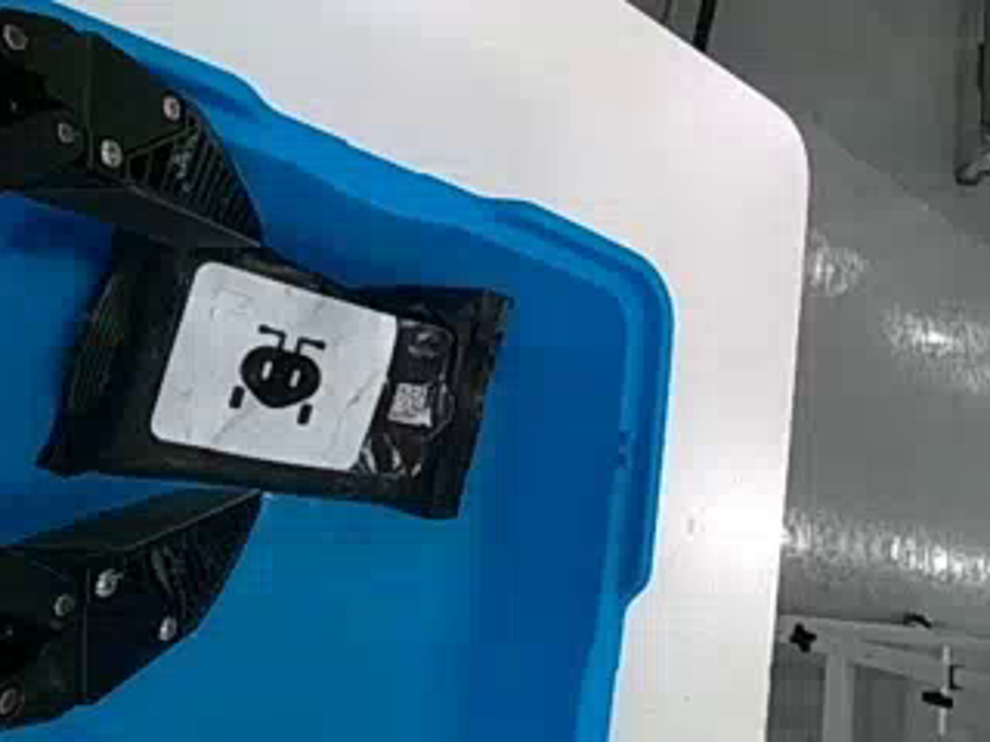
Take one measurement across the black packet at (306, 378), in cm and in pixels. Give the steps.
Real size ≈ 13.7 cm
Edge pixels: (76, 351), (485, 399)
Apparent size = sqrt((485 - 76)^2 + (399 - 351)^2) = 412 px
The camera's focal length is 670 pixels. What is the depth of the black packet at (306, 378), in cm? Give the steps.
Distance = focal length * real size / apparent size = 670 * 13.7 / 412 = 22.3 cm
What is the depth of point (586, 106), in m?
0.34
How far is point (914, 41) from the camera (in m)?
2.19
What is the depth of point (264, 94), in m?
0.26
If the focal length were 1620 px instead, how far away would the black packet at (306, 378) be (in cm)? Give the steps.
Distance = focal length * real size / apparent size = 1620 * 13.7 / 412 = 53.9 cm
